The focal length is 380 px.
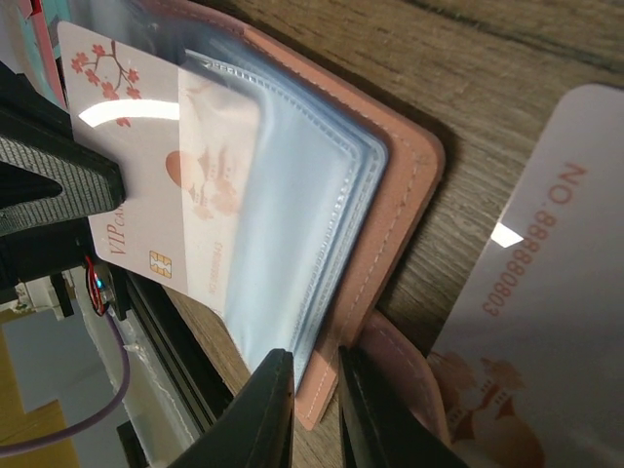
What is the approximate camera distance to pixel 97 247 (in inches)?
5.57

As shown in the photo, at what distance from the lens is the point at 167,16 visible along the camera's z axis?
0.098 m

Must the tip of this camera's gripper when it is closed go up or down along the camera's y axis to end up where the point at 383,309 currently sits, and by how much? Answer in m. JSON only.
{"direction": "up", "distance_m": 0.018}

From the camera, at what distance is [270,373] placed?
0.076 m

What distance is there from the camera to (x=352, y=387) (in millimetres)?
74

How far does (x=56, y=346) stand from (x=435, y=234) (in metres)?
4.033

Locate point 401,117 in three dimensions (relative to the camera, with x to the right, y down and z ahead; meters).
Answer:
(0.015, -0.020, 0.065)

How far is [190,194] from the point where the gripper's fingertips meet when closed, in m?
0.061

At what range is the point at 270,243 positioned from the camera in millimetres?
98

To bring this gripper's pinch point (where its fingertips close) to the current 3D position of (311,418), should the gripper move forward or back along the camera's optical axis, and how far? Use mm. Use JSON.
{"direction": "forward", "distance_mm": 24}

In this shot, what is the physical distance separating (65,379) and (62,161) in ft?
12.679

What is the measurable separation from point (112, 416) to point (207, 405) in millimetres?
3533

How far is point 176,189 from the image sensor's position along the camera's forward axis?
0.113 metres

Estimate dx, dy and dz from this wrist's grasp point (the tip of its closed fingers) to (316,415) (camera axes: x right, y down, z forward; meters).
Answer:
(0.000, 0.021, 0.020)

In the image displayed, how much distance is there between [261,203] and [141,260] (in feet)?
0.223

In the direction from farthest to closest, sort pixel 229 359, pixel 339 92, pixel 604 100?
pixel 229 359, pixel 339 92, pixel 604 100

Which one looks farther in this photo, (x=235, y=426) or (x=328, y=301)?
(x=328, y=301)

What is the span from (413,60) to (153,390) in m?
0.378

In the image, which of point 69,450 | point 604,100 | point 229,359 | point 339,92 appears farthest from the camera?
point 69,450

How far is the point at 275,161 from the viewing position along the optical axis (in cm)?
8.7

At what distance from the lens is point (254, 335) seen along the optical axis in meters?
0.121

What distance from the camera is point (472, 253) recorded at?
2.49 inches

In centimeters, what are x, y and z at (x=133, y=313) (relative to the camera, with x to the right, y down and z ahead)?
(-15.4, 6.9, 33.0)

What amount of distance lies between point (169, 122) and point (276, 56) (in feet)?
0.118

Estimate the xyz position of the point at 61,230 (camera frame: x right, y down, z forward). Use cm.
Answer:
(-22.5, -0.3, 34.2)

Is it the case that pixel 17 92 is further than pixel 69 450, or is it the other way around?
pixel 69 450

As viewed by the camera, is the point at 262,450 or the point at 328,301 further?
the point at 328,301
